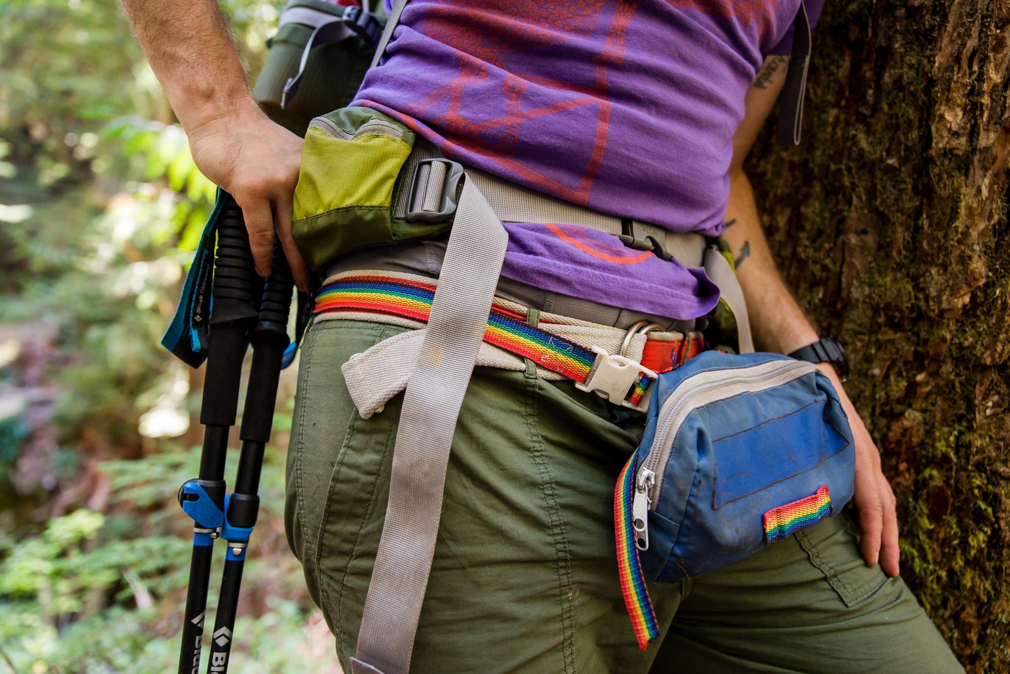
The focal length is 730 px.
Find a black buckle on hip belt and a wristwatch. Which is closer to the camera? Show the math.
Black buckle on hip belt: at (434, 191), depth ≈ 50.0 cm
Wristwatch: at (825, 354), depth ≈ 67.0 cm
Comparison: 50.0 < 67.0
Closer to the camera: black buckle on hip belt
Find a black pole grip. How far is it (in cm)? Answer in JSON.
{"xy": [228, 317], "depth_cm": 57.1}
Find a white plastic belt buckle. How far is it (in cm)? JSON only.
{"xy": [617, 379], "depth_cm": 52.0}
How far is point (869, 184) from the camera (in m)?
0.724
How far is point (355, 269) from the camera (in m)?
0.534
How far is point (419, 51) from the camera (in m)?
0.542
